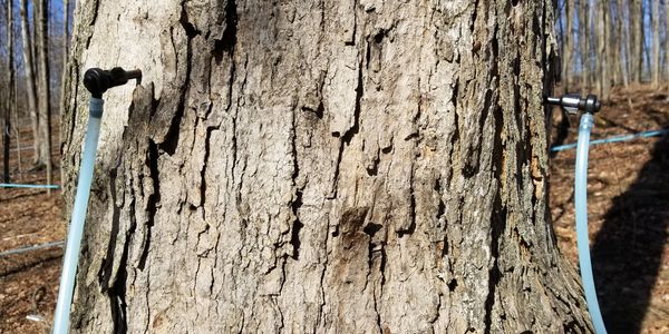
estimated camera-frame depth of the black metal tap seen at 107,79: 801 millimeters.
